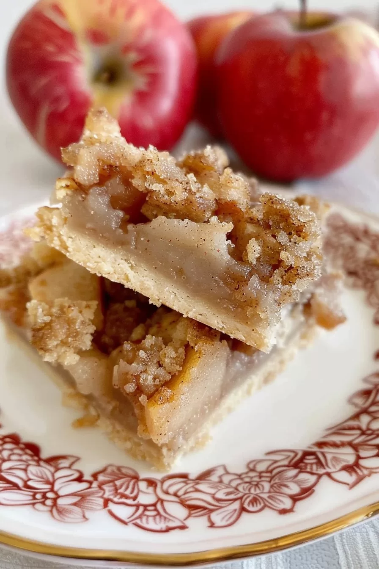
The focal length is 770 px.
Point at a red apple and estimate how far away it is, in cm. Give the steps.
Location: (205, 55)
Edges: (204, 125), (216, 14)
Size in pixels = sqrt((216 - 204)^2 + (125 - 14)^2) = 112 px
True size: about 6.2 cm
Depth = focal length * true size / size in pixels = 770 * 6.2 / 112 = 42.6 cm
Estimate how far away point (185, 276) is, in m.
0.234
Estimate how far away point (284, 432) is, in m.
0.246
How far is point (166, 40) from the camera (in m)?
0.365
